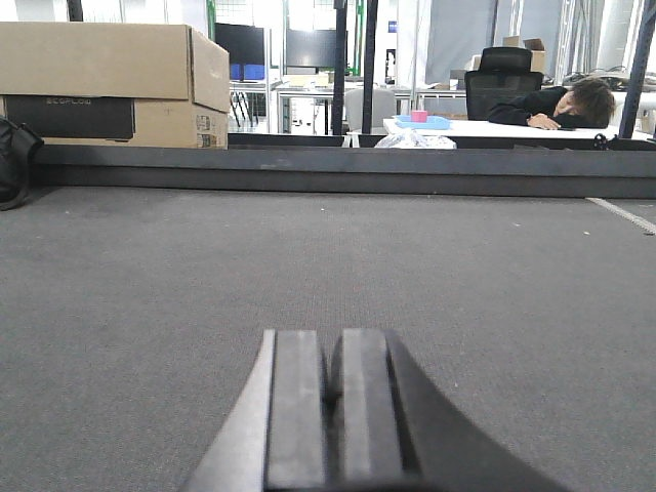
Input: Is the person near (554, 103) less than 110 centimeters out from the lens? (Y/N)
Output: N
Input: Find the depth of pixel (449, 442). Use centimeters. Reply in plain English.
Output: The distance from the camera to pixel (449, 442) is 7.5 centimeters.
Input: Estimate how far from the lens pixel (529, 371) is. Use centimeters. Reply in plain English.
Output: From where the picture was taken, pixel (529, 371) is about 39.9 centimeters away.
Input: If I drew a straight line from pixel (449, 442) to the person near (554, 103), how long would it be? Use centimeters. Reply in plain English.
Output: The actual distance between pixel (449, 442) and the person near (554, 103) is close to 256.1 centimeters.
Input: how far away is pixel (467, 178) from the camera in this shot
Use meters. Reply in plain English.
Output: In camera coordinates, pixel (467, 178) has a depth of 0.915 meters.
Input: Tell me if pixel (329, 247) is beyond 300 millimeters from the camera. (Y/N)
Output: Y
